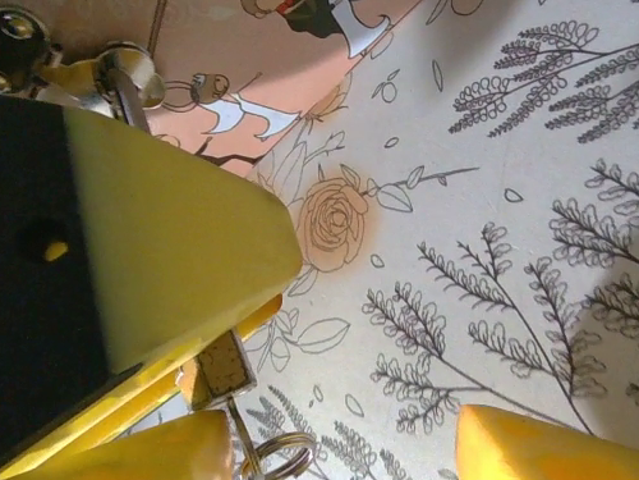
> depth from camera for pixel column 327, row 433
13.2 cm.
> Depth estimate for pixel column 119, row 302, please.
6.0 cm.
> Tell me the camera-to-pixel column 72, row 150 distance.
6.5 cm.
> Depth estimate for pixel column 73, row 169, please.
6.4 cm.
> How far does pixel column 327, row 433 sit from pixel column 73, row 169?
9.6 cm.
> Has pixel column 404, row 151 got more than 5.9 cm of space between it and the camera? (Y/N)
Y.
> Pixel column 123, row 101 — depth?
10.3 cm.
